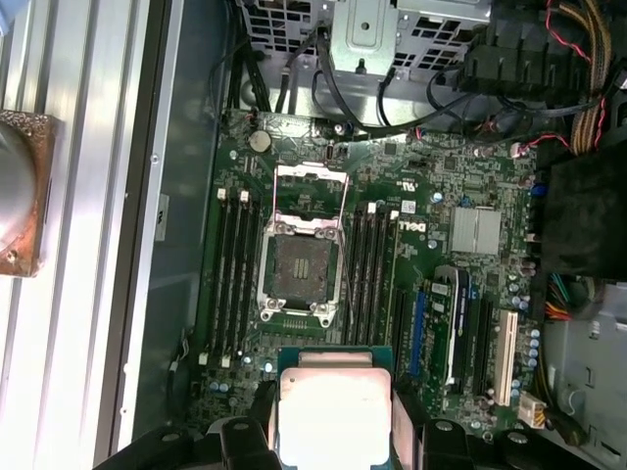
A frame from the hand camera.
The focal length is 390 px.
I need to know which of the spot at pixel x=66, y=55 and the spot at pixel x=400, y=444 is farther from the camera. spot at pixel x=66, y=55
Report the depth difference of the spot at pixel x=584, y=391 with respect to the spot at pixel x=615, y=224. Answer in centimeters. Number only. 4.6
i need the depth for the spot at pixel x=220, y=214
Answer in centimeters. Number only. 35.9
